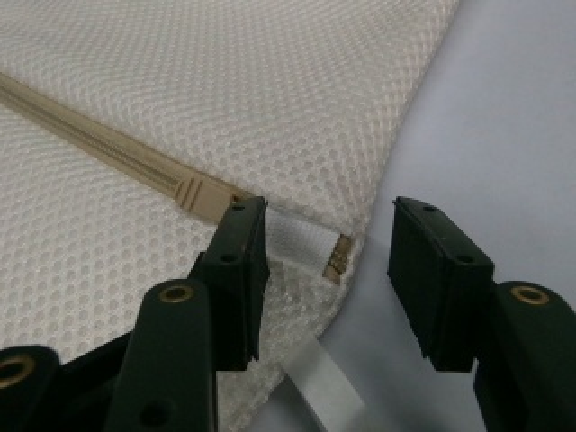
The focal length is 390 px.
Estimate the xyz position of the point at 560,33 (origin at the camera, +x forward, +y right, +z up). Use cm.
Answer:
(14.3, 10.2, 6.8)

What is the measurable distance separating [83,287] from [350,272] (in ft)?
0.232

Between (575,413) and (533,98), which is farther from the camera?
(533,98)

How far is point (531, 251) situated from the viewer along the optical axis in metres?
0.108

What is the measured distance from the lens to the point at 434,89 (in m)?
0.136

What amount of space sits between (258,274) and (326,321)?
0.024 meters

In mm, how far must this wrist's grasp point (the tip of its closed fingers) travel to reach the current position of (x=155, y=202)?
53

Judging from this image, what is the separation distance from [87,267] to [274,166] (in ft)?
0.192

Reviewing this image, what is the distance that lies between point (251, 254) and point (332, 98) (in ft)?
0.230

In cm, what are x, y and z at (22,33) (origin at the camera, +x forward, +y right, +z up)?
(17.6, -11.9, 8.2)

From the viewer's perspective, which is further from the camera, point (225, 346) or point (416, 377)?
point (416, 377)

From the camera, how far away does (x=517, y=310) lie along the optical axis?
2.35 inches

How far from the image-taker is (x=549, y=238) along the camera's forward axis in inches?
4.28

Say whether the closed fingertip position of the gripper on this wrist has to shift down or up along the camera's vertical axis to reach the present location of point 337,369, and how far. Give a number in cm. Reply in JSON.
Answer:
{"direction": "down", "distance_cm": 2.8}

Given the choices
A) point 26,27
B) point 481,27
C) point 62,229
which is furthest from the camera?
point 26,27

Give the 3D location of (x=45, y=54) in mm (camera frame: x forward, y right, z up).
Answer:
(165, -102, 68)

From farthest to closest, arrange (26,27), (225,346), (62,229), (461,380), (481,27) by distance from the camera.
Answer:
(26,27)
(481,27)
(62,229)
(461,380)
(225,346)

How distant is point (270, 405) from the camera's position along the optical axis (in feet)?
0.295

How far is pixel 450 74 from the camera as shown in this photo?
14.0cm

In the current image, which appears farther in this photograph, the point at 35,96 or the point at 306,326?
the point at 35,96

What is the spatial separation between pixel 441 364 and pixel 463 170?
7.0 cm

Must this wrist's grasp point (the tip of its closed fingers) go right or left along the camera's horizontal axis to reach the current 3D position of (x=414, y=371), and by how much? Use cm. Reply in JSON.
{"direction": "right", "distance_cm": 2.2}

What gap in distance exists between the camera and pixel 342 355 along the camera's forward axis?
97mm

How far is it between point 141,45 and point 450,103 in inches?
4.96

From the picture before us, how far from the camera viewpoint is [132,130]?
0.134 metres

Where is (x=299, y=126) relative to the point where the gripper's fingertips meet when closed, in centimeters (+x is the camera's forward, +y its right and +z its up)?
(0.5, -0.7, 3.3)

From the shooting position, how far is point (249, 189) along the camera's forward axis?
10.9 centimetres
